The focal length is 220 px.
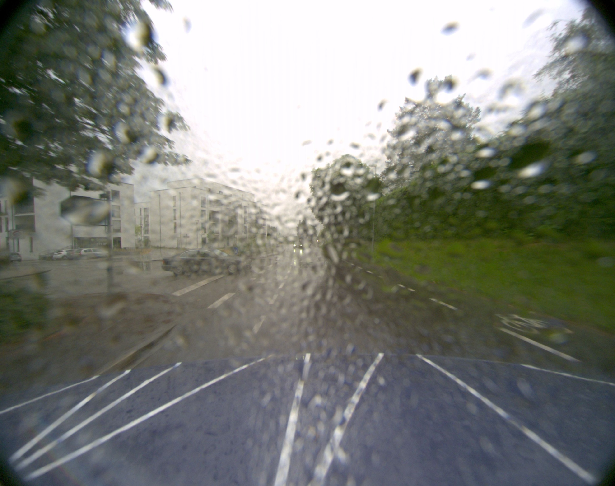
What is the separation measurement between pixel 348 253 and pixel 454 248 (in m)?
15.4

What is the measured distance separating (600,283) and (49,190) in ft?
38.8

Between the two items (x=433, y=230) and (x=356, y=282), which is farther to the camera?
(x=433, y=230)

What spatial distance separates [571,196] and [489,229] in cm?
297

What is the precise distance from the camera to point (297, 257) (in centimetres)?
2350

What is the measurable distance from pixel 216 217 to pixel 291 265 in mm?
44988

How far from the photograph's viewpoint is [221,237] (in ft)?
179

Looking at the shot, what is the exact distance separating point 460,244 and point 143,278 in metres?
16.8

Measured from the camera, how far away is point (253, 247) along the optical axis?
1017 inches

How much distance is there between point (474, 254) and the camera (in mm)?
9128

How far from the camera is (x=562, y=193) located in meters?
6.81

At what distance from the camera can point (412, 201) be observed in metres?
15.6

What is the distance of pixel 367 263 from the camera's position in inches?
661

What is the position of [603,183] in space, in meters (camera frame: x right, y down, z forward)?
(7.86, -1.64, 5.76)

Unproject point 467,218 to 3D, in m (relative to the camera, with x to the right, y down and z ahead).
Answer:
(7.61, -1.28, 10.35)

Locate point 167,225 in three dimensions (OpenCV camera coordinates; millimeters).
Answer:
(-32284, -4565, 49217)

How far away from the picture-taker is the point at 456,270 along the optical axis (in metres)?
8.50

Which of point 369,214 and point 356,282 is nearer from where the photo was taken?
point 356,282

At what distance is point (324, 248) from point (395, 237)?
27.3 metres

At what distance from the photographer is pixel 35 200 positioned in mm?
3465

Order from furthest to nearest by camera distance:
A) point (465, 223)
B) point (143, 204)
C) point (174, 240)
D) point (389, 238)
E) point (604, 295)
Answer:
point (143, 204), point (174, 240), point (389, 238), point (465, 223), point (604, 295)

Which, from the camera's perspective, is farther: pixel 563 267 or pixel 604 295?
pixel 563 267

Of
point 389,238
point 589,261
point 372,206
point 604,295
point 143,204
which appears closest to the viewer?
point 604,295
